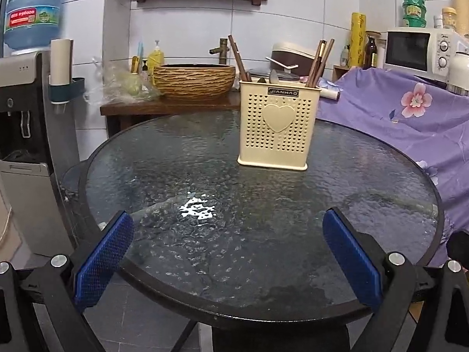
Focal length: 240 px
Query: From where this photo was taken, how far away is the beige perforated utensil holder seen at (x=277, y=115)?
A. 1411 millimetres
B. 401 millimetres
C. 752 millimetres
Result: B.
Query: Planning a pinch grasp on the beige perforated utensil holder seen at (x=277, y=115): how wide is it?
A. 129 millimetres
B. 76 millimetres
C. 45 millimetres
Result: A.
